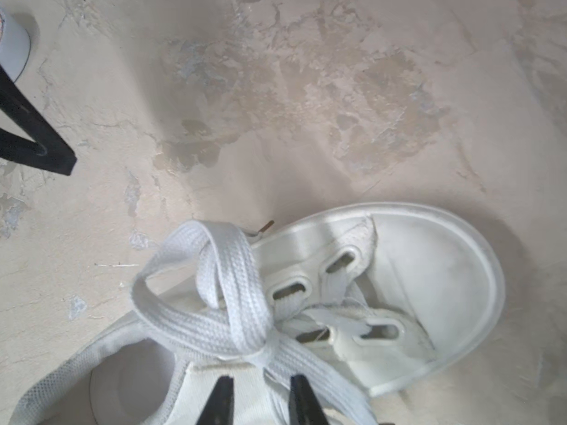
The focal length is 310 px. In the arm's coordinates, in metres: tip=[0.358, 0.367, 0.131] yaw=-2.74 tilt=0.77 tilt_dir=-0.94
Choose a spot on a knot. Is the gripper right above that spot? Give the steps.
Knot: pixel (262, 357)
Spot straight below the gripper: (279, 374)
Gap right in the picture ≈ -0.006 m
Gap up in the picture ≈ 0.007 m
Picture right, in the arm's axes = (cos(yaw), sin(yaw)) = (cos(-2.74), sin(-2.74)) = (-0.920, -0.391)
Picture up, in the arm's axes = (-sin(yaw), cos(yaw)) = (0.391, -0.920)
Move = gap right × picture right + gap up × picture up = -0.006 × (-0.920, -0.391) + 0.007 × (0.391, -0.920) = (0.008, -0.004) m
New position = tip + move = (0.358, 0.367) + (0.008, -0.004) = (0.366, 0.363) m
Length of the move = √(0.008² + (-0.004)²) = 0.009 m
Lined up (within 0.02 m)? 0.009 < 0.02, so yes
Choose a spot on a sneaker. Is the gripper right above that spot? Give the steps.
Sneaker: pixel (354, 300)
Spot straight below the gripper: (279, 374)
Gap right in the picture ≈ 0.035 m
Gap up in the picture ≈ 0.029 m
Picture right, in the arm's axes = (cos(yaw), sin(yaw)) = (cos(-2.74), sin(-2.74)) = (-0.920, -0.391)
Picture up, in the arm's axes = (-sin(yaw), cos(yaw)) = (0.391, -0.920)
Move = gap right × picture right + gap up × picture up = 0.035 × (-0.920, -0.391) + 0.029 × (0.391, -0.920) = (-0.021, -0.040) m
New position = tip + move = (0.358, 0.367) + (-0.021, -0.040) = (0.337, 0.327) m
Length of the move = √((-0.021)² + (-0.040)²) = 0.045 m
Lined up (within 0.02 m)? 0.045 ≥ 0.02, so no
